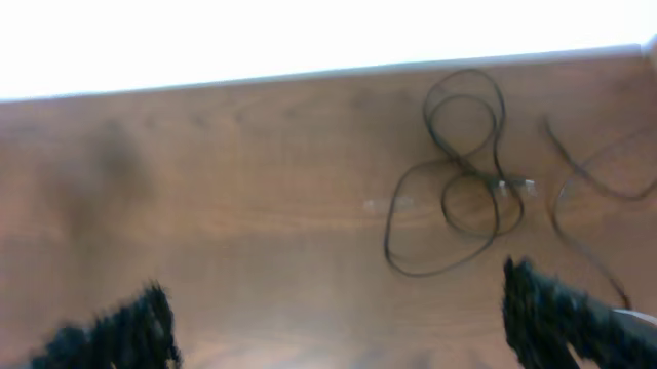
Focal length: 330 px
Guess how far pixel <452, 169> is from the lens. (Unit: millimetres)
Around 584 mm.
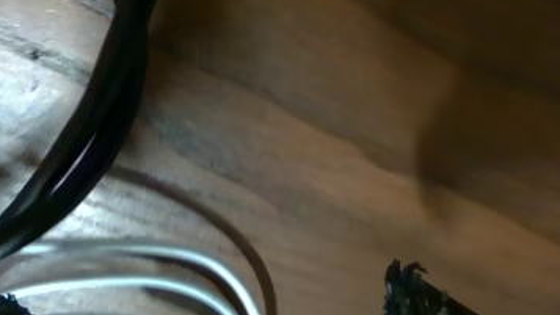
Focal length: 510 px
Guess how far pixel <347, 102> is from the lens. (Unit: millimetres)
Around 108 mm.
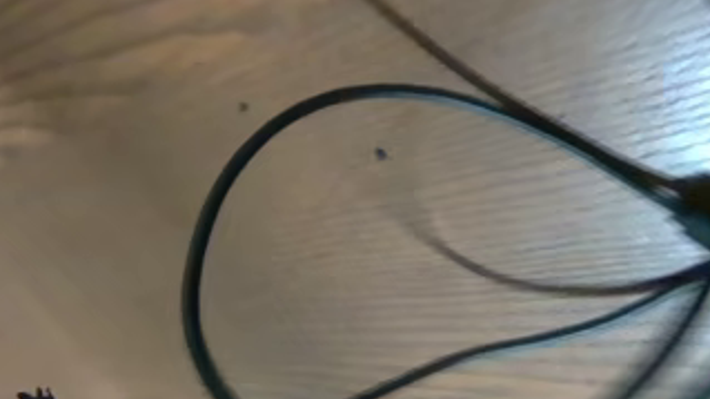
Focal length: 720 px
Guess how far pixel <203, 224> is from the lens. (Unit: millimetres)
Around 353 mm.
